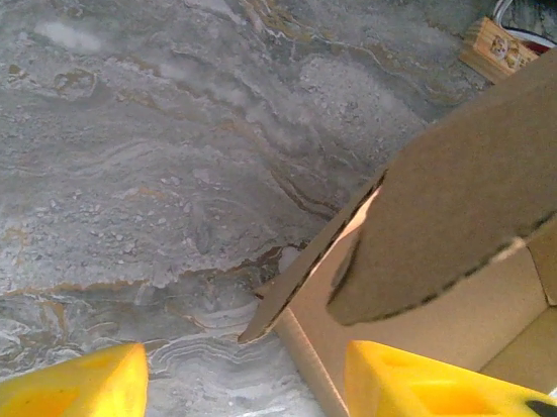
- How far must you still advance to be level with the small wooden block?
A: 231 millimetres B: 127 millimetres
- A: 231 millimetres
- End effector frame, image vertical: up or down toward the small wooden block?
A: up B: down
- A: up
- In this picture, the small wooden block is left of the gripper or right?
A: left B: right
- B: right
